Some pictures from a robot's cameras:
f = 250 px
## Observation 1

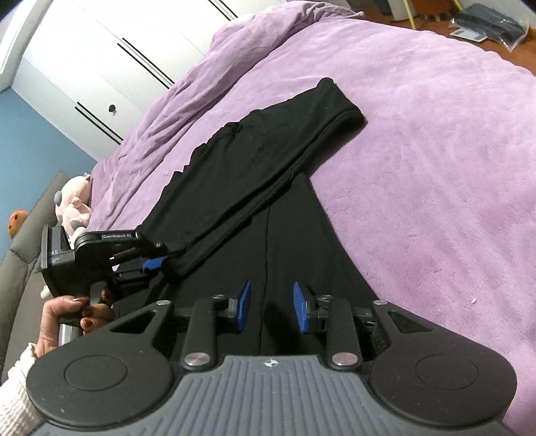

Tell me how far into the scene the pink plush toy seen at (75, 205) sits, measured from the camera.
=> About 103.7 centimetres
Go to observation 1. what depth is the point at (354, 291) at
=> About 12.8 centimetres
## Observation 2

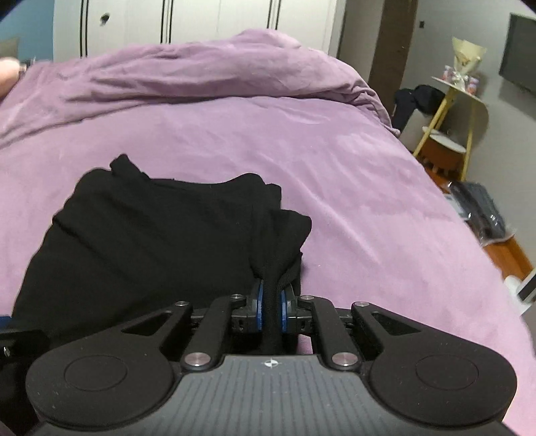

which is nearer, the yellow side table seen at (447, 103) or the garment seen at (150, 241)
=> The garment
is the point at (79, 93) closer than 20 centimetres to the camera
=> Nope
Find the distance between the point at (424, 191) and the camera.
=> About 30.5 centimetres
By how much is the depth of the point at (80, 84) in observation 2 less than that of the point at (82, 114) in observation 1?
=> 128.4 centimetres
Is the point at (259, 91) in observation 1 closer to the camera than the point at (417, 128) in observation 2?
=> Yep
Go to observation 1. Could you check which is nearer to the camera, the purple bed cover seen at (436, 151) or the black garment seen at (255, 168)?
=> The purple bed cover
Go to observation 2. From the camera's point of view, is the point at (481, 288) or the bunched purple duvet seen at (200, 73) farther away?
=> The bunched purple duvet seen at (200, 73)
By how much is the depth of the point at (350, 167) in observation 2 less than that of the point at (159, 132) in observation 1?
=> 51.9 centimetres
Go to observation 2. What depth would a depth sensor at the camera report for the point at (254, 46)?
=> About 56.8 centimetres
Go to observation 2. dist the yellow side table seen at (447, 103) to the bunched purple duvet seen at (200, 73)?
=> About 158.8 centimetres
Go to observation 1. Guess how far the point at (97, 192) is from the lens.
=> About 113.8 centimetres
